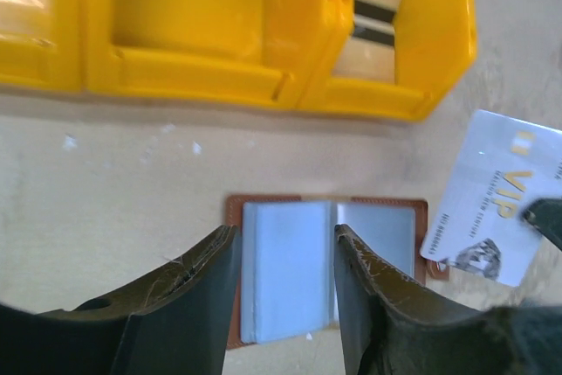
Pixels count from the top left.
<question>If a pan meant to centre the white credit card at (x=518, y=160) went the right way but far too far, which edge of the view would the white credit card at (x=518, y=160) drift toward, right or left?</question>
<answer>Left</answer>
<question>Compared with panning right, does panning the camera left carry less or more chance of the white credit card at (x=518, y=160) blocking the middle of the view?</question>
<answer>Less</answer>
